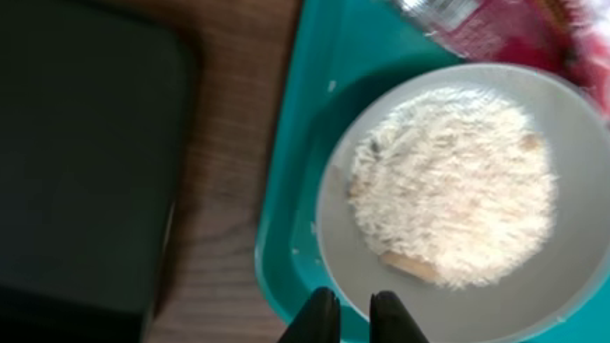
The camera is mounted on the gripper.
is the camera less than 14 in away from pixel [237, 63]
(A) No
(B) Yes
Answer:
B
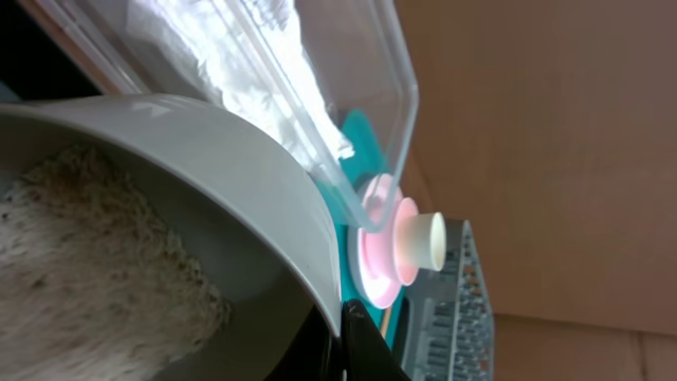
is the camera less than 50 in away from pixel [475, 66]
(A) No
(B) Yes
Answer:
B
